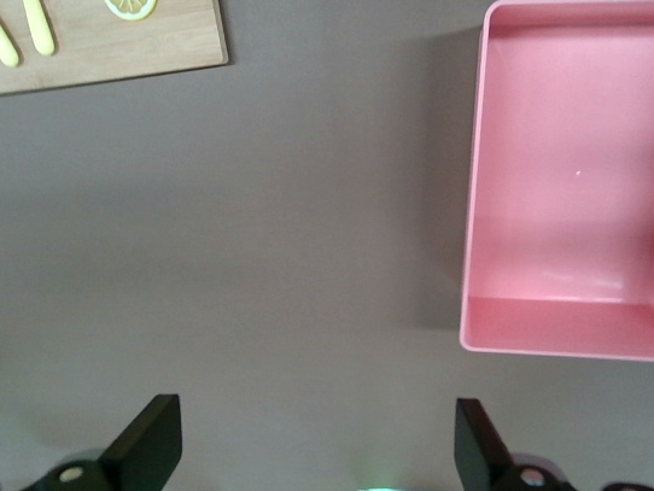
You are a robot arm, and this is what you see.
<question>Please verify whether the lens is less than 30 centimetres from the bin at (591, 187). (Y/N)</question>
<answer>N</answer>
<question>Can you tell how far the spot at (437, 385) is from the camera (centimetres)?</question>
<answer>approx. 60.6 centimetres</answer>
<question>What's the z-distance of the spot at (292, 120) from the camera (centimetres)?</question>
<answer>approx. 51.5 centimetres</answer>
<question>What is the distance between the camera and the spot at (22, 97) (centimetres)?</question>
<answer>approx. 56.2 centimetres</answer>
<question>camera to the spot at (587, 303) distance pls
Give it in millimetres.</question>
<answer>approx. 525 millimetres</answer>
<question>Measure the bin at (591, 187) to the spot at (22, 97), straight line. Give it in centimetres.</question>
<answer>approx. 65.6 centimetres</answer>
